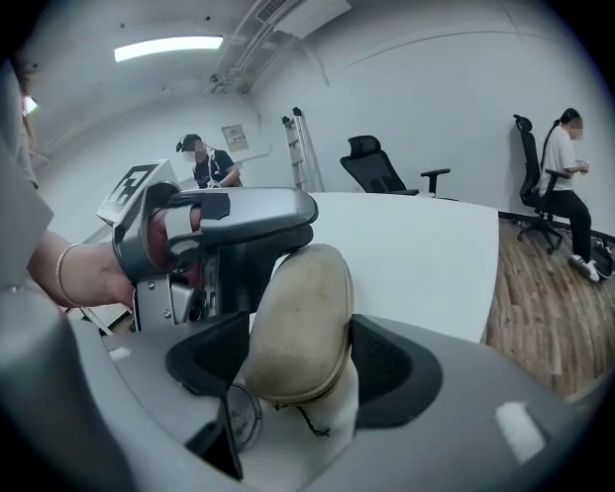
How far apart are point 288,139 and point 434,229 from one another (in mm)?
2647

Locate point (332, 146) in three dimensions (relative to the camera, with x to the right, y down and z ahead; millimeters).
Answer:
(371, -1462, 1932)

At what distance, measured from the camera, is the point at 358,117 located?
4.867 feet

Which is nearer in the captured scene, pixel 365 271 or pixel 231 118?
pixel 365 271

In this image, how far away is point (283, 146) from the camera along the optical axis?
2.424m

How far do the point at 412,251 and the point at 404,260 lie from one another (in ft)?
0.077

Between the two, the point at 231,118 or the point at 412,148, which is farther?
the point at 231,118

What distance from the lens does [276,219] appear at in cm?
7.4

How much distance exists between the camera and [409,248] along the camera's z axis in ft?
0.630

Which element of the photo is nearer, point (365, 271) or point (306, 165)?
point (365, 271)

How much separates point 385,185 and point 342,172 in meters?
1.229

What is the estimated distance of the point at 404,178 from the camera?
62.89 inches

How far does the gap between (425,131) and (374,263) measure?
1971mm

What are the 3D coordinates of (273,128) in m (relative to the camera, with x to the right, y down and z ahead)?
(-0.615, -2.198, 2.311)

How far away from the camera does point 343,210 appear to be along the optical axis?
390 millimetres

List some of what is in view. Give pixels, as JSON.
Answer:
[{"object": "round clear lens", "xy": [247, 415]}, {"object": "case", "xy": [301, 327]}, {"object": "seated person", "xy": [565, 182]}]

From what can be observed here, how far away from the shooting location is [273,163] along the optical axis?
2.824m

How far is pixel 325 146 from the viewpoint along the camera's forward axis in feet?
6.551
